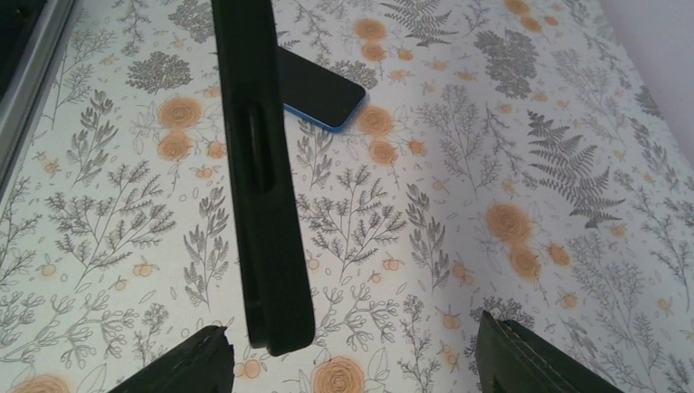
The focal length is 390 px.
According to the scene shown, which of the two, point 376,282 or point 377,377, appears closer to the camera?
point 377,377

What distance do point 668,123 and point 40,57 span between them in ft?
2.395

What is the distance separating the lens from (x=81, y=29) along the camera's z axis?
42.3 cm

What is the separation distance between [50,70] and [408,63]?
37.7 cm

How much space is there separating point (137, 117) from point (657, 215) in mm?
548

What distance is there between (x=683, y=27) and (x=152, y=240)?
0.655 metres

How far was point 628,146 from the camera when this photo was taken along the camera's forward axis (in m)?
0.455

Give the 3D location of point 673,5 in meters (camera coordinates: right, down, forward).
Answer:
(0.421, -0.245, 0.495)

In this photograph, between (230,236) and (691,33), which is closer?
(230,236)

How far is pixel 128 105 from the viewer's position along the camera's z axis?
38.3 cm

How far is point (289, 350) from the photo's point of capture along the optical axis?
0.313ft

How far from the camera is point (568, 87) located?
0.490 m

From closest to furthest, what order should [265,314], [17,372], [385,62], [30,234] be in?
1. [265,314]
2. [17,372]
3. [30,234]
4. [385,62]

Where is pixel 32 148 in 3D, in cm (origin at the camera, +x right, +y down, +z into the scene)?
(-27.8, -4.2, 34.7)

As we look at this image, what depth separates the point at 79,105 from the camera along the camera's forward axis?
37.6cm

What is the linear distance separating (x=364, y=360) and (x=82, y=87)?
37.1 cm

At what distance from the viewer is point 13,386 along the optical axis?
0.261m

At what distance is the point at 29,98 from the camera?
370 millimetres

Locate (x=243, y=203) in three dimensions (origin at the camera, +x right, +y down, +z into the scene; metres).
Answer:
(-0.023, 0.002, 0.087)

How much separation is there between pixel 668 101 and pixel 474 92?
0.888ft

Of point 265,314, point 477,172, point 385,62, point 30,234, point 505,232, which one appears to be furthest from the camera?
point 385,62

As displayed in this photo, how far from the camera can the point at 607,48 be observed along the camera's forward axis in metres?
0.544

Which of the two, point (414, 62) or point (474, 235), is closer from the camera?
point (474, 235)
